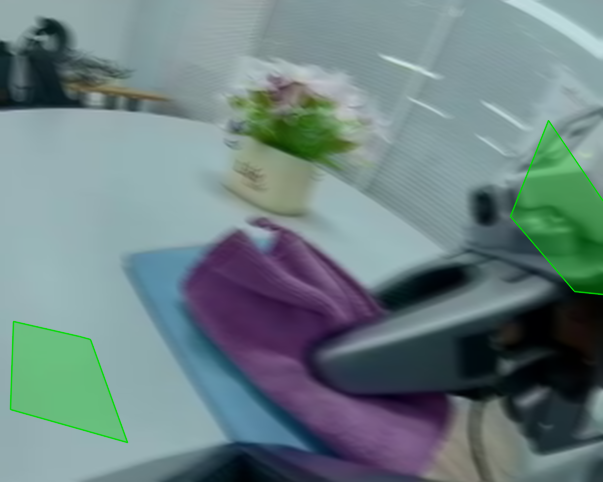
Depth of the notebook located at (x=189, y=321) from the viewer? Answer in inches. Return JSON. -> {"estimate_in": 5.2}
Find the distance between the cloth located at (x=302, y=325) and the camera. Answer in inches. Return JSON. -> {"estimate_in": 4.6}
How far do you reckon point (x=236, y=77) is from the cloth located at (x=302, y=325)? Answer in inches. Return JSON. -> {"estimate_in": 83.9}
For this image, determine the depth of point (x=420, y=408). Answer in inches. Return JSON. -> {"estimate_in": 4.0}
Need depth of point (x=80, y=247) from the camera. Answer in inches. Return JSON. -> {"estimate_in": 5.9}
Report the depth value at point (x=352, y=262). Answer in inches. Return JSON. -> {"estimate_in": 13.2}
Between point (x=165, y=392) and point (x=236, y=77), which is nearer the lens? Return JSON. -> {"estimate": "point (x=165, y=392)"}
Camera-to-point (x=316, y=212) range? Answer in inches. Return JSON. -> {"estimate_in": 18.1}
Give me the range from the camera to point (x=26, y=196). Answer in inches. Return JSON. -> {"estimate_in": 6.7}
